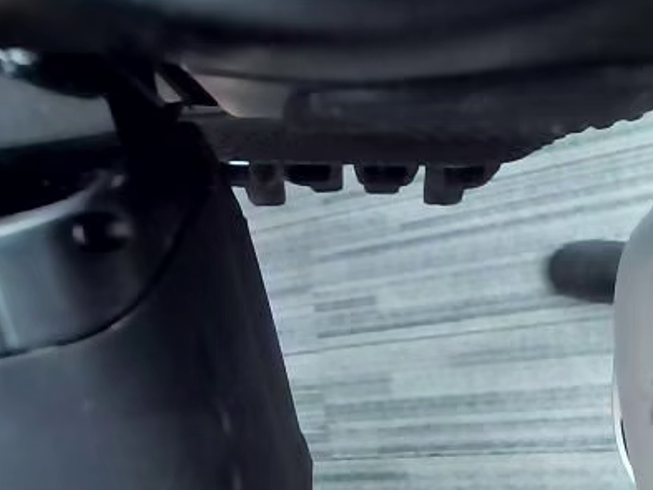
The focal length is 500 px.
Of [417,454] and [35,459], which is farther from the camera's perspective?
[417,454]

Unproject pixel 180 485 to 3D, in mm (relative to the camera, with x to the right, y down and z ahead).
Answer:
(-18, 29, 57)

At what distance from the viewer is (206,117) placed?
0.06m

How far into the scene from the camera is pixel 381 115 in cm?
6.3

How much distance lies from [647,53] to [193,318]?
5.7cm

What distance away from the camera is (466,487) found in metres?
0.61

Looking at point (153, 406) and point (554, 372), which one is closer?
point (153, 406)

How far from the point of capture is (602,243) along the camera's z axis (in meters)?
0.59

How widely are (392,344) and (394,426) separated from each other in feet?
0.35

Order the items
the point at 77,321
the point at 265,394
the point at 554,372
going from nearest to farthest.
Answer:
the point at 77,321
the point at 265,394
the point at 554,372

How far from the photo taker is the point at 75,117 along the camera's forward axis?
2.04 inches

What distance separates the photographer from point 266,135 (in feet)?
0.22

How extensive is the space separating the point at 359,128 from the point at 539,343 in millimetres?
608

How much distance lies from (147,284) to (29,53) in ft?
0.09

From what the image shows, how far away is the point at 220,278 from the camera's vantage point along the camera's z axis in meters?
0.06

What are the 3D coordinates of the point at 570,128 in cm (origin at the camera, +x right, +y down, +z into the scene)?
(3.2, -1.5, 6.9)

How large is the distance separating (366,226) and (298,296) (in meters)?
0.14

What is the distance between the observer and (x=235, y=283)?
0.220 feet

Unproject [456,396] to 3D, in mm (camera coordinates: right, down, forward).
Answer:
(165, 193, 631)

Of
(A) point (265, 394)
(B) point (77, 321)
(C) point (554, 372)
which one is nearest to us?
(B) point (77, 321)

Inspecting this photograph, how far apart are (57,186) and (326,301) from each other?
671 millimetres

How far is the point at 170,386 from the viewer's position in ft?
0.18
